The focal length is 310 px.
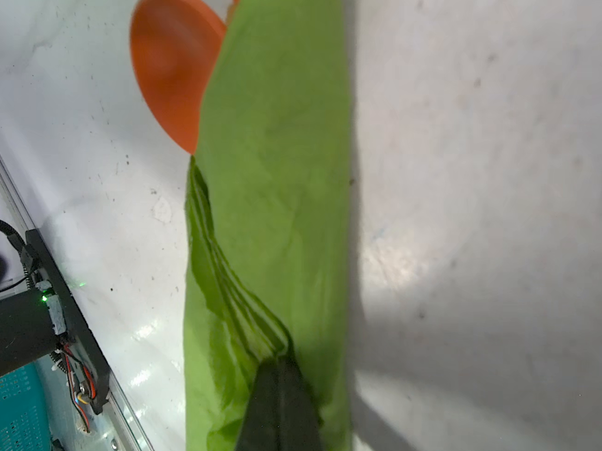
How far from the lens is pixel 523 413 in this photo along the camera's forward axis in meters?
0.067

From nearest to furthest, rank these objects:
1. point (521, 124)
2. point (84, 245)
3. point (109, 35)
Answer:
1. point (521, 124)
2. point (109, 35)
3. point (84, 245)

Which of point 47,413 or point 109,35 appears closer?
point 109,35

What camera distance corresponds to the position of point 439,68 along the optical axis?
57 mm

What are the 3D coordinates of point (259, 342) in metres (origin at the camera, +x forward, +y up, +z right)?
(0.089, -0.030, -0.012)

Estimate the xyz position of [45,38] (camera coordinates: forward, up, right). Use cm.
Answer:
(18.4, 11.6, -17.0)

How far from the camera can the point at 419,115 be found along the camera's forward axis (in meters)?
0.061

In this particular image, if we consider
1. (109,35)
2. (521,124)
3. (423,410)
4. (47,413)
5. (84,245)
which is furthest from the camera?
(47,413)

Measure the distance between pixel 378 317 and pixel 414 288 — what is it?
0.53 inches

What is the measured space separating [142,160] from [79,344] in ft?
0.700

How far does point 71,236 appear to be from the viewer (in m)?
0.242

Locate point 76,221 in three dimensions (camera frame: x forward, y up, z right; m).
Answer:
(0.225, 0.003, -0.171)

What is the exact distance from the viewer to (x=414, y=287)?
0.241ft

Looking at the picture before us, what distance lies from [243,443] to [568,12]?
3.54 inches

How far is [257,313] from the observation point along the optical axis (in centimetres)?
8.7

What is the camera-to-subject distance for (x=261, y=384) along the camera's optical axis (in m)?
0.084

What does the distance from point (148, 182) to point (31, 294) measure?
243 mm

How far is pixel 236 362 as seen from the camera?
91 mm

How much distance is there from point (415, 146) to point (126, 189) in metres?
0.146

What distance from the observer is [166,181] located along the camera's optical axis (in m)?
0.128

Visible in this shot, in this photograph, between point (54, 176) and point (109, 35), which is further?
point (54, 176)

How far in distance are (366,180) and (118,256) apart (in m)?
0.169

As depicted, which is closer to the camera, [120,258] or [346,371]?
[346,371]
